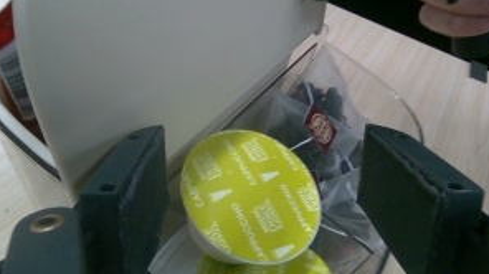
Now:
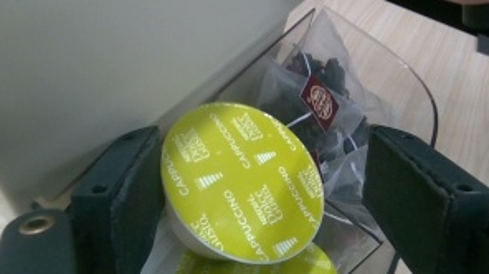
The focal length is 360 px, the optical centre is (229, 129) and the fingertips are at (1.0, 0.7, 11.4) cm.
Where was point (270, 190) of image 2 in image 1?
[272, 204]
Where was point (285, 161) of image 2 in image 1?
[287, 179]
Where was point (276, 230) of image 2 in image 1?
[276, 237]
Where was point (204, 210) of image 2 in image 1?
[215, 219]
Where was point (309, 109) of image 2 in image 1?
[311, 134]
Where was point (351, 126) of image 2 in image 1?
[347, 149]
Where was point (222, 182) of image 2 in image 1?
[231, 196]
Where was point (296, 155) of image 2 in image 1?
[297, 174]
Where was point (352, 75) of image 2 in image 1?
[349, 103]
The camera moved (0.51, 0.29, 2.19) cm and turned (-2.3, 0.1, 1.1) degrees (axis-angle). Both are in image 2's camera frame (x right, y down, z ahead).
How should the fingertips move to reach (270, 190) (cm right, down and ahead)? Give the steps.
Same point in image 1: (272, 204)
Lens distortion: small
With the camera's turn undone = (272, 204) rotated by (2.3, -0.1, -1.1) degrees = (272, 188)
Disparity in x = 272 - 270 = 2 px, too small to triangulate
Depth ≈ 11.0 cm
Right of the camera = (x - centre x) × depth / focal length = (270 - 229) × 11.0 / 360 = 1.3 cm
Down from the camera = (y - centre y) × depth / focal length = (190 - 129) × 11.0 / 360 = 1.9 cm
Offset = (right, down, depth) - fingertips = (1.3, 1.9, 11.0) - (1.0, 0.7, 11.4) = (0.3, 1.2, -0.4) cm
Between the fingers? yes
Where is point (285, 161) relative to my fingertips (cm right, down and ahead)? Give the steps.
Same point in image 1: (287, 179)
Lens distortion: small
With the camera's turn undone = (287, 179) rotated by (2.3, -0.1, -1.1) degrees = (287, 163)
Disparity in x = 287 - 285 = 2 px, too small to triangulate
Depth ≈ 11.7 cm
Right of the camera = (x - centre x) × depth / focal length = (285 - 229) × 11.7 / 360 = 1.8 cm
Down from the camera = (y - centre y) × depth / focal length = (161 - 129) × 11.7 / 360 = 1.0 cm
Offset = (right, down, depth) - fingertips = (1.8, 1.0, 11.7) - (1.0, 0.7, 11.4) = (0.8, 0.3, 0.3) cm
Between the fingers? yes
